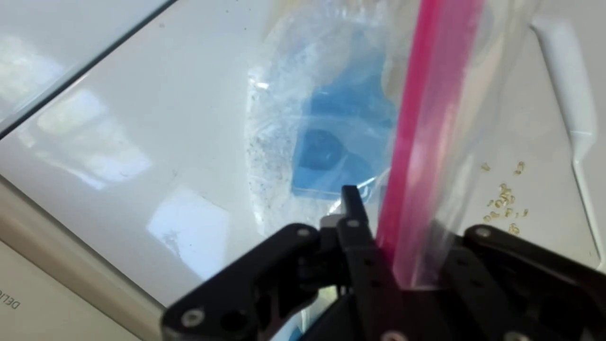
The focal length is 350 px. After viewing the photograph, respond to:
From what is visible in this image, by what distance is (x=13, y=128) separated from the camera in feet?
0.90

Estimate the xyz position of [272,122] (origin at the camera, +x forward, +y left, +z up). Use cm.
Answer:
(29.5, 2.8, 4.2)

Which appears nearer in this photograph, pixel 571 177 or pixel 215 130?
pixel 215 130

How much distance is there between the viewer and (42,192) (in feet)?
0.97

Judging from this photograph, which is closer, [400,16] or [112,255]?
[400,16]

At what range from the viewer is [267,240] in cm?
11.5

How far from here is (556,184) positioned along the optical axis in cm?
36.8

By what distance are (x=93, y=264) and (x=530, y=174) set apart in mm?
441

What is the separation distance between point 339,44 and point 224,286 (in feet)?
0.76

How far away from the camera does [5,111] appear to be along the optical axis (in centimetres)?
26.8

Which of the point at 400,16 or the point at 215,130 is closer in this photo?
the point at 400,16

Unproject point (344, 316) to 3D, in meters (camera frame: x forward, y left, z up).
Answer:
(0.085, -0.010, -0.036)

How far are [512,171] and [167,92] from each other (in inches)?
13.15

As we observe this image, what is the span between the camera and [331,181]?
0.30 m

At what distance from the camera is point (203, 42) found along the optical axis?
0.874 ft

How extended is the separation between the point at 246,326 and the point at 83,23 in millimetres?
265

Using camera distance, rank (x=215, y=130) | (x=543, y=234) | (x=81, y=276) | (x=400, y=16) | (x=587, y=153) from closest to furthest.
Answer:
(x=400, y=16) → (x=215, y=130) → (x=81, y=276) → (x=587, y=153) → (x=543, y=234)

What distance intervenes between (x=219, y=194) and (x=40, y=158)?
0.15 metres

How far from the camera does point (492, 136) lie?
1.094ft

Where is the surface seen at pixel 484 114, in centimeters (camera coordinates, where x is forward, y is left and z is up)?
(32.3, -16.6, 5.3)

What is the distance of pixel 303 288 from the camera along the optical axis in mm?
122

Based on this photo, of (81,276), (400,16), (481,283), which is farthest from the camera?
(81,276)

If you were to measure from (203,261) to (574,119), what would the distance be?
39.2 centimetres
